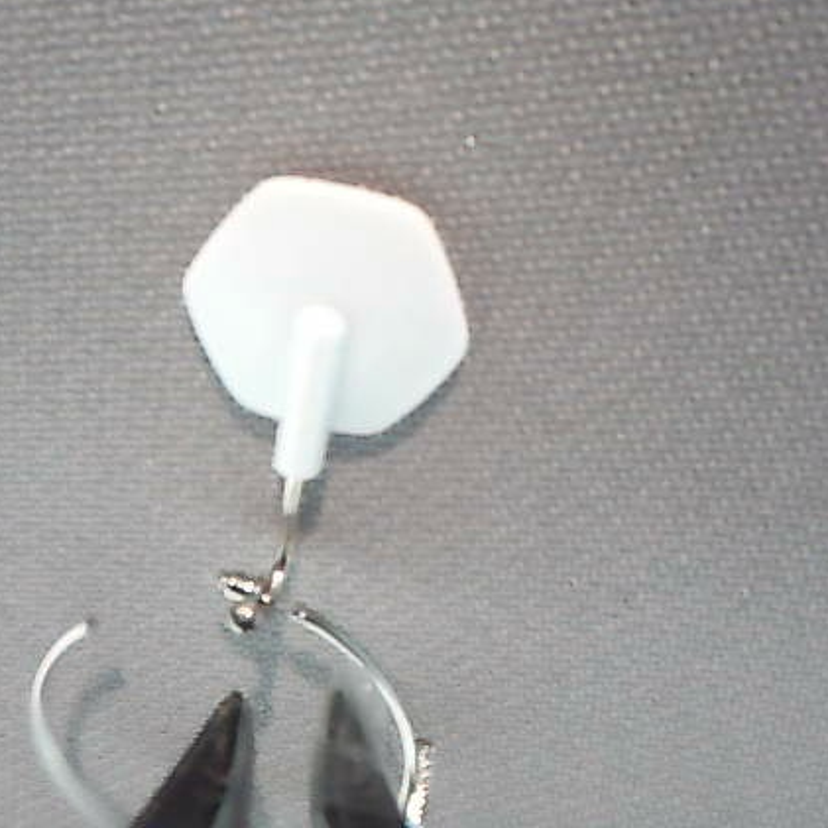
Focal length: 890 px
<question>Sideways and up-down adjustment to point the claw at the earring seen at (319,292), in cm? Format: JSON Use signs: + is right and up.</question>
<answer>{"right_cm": 0.2, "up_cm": 3.5}</answer>
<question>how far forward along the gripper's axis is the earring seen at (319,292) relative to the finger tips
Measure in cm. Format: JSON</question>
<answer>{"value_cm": 2.8}</answer>
